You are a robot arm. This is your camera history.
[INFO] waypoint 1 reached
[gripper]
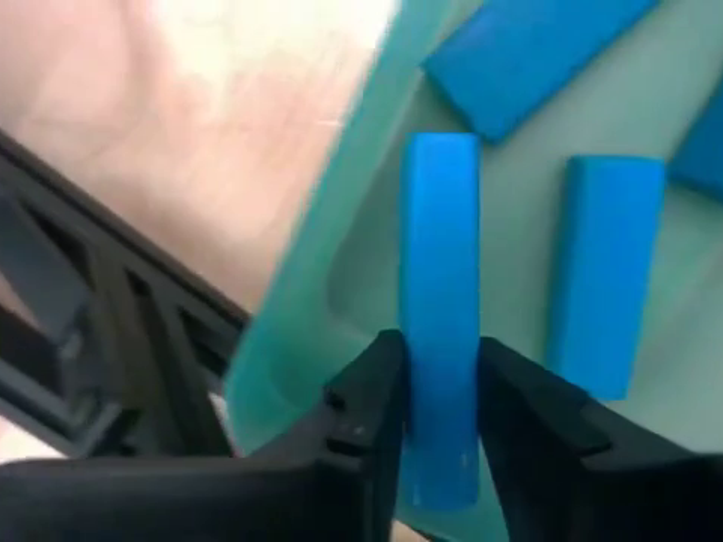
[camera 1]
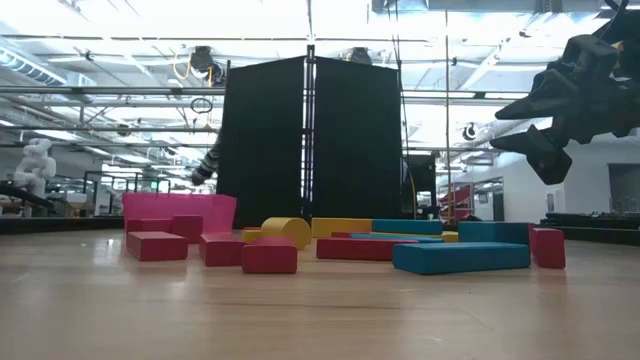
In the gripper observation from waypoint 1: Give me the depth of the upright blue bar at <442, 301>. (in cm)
9.3 cm

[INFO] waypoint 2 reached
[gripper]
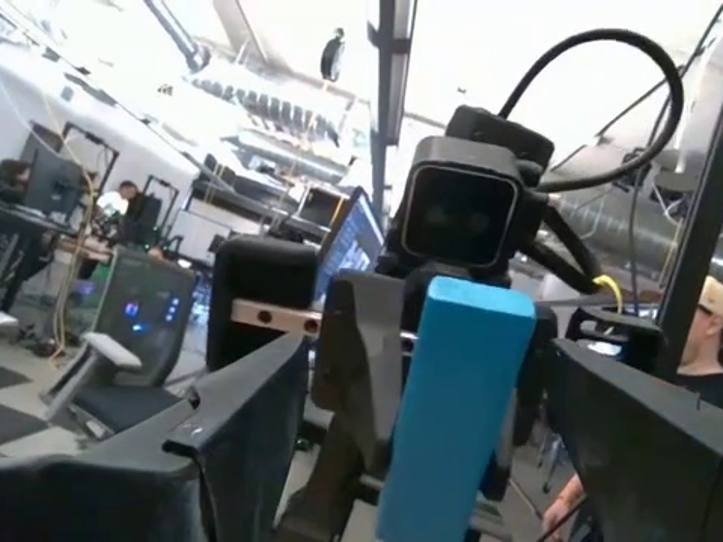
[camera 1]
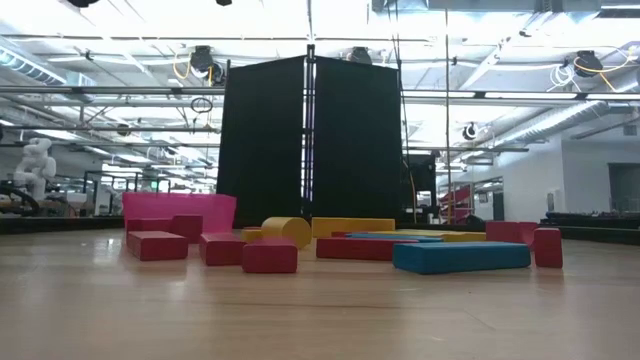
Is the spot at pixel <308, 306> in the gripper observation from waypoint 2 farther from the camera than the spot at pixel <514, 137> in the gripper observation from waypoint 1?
Yes

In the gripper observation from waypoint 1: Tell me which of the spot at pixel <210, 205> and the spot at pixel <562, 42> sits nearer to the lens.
The spot at pixel <562, 42>

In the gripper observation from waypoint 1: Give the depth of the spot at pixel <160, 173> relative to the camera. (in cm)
16.3 cm

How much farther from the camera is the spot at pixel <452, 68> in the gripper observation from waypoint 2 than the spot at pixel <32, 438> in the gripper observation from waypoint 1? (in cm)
336.1 cm

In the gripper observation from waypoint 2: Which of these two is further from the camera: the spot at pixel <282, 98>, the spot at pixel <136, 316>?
The spot at pixel <282, 98>

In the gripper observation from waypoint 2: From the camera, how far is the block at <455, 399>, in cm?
11.6 cm

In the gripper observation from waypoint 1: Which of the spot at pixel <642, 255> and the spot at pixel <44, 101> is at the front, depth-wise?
The spot at pixel <642, 255>

